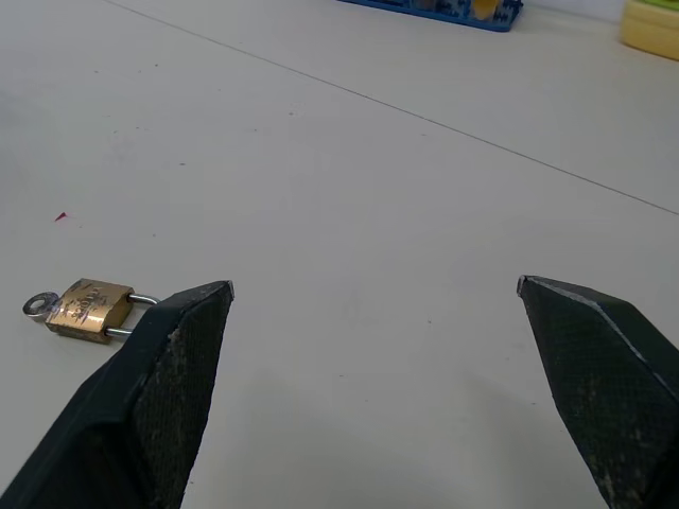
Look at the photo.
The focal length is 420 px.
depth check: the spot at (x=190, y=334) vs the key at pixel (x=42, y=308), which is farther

That's the key at pixel (x=42, y=308).

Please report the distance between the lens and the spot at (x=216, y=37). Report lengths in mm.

Roughly 381 millimeters from the viewpoint.

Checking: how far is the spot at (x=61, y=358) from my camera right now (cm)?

The camera is 14.8 centimeters from the spot at (x=61, y=358).

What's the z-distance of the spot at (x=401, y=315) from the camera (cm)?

It's roughly 16.8 centimeters from the lens.

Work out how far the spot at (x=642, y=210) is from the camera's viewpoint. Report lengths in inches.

Its depth is about 9.3 inches.

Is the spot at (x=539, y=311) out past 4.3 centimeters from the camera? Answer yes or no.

Yes

